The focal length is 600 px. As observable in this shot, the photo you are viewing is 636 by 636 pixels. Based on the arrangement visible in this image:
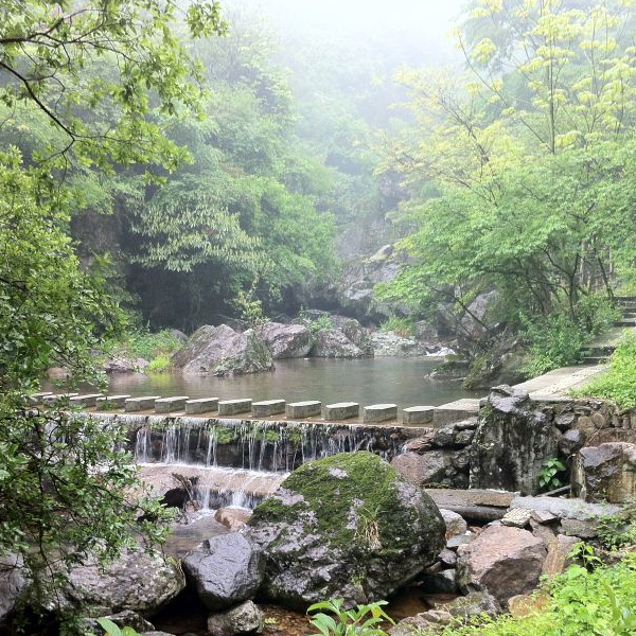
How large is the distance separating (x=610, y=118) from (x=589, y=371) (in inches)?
309

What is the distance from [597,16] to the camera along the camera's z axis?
15.8 m

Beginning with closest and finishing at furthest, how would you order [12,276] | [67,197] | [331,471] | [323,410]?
[12,276], [67,197], [331,471], [323,410]

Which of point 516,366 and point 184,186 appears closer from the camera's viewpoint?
point 516,366

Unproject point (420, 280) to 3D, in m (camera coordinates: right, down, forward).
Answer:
(2.65, -0.97, 15.44)

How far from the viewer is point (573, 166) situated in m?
12.7

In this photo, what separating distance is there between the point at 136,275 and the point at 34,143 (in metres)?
8.04

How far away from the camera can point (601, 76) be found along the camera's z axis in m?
16.1

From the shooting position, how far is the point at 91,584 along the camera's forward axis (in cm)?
490

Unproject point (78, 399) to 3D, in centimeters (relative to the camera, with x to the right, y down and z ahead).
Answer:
(-499, 169, 1243)

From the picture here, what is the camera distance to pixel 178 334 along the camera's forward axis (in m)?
26.9

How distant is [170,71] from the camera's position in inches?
163

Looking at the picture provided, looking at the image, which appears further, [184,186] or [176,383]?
[184,186]

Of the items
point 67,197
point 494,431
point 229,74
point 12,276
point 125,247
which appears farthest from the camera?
point 229,74

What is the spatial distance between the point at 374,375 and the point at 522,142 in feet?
32.7

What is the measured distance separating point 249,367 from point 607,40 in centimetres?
1420

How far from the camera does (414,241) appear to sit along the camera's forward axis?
1503 cm

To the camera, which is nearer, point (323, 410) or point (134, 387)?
point (323, 410)

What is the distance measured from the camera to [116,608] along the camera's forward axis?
4.87 metres

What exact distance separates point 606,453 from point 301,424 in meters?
4.81

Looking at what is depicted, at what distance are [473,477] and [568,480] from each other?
3.82 feet

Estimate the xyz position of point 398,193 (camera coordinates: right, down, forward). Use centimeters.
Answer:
(519, -808, 3874)

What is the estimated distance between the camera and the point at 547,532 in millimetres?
5825
